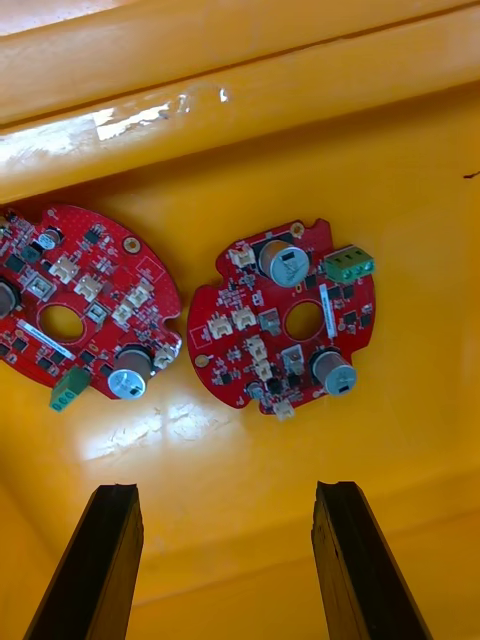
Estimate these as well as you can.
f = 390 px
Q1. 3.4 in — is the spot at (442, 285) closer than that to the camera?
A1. no

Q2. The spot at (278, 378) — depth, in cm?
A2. around 18.8 cm

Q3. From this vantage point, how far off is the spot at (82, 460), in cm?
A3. around 21.0 cm

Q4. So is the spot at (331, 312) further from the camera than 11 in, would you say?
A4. no

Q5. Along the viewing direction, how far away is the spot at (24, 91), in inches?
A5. around 3.3 in

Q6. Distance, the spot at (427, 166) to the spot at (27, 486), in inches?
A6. around 10.1 in

